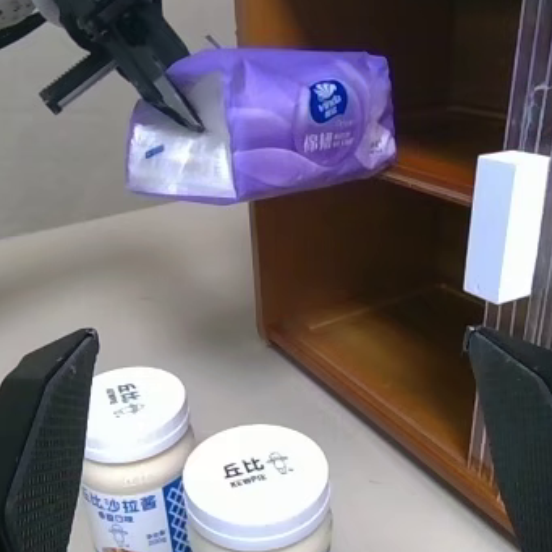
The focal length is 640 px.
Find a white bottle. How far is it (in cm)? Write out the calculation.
Location: (256, 479)
Edges: (188, 531), (330, 528)
Size in pixels = sqrt((330 - 188)^2 + (531 - 528)^2) = 142 px
Actual size ≈ 5.2 cm
Depth = focal length * actual size / size in pixels = 640 * 5.2 / 142 = 23.4 cm
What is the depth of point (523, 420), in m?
0.09
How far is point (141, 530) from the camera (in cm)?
28.5
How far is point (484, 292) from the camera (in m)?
0.25
